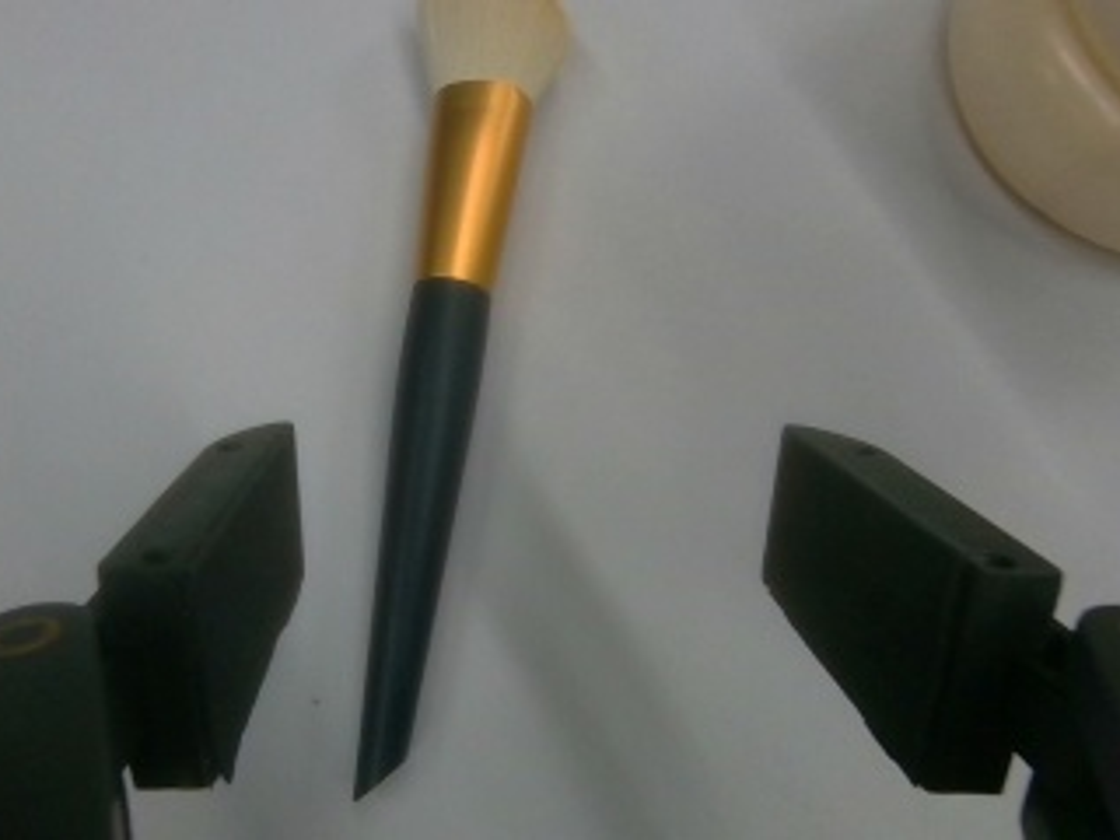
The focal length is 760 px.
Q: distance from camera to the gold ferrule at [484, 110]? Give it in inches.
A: It's 6.4 inches away.
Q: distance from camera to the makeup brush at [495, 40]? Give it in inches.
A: It's 6.3 inches away.
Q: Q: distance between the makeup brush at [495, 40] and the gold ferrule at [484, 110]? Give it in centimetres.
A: That's roughly 1.5 centimetres.
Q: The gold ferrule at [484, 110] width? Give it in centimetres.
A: The gold ferrule at [484, 110]: about 1.9 centimetres.
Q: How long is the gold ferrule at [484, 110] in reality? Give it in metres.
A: It comes to about 0.044 metres.
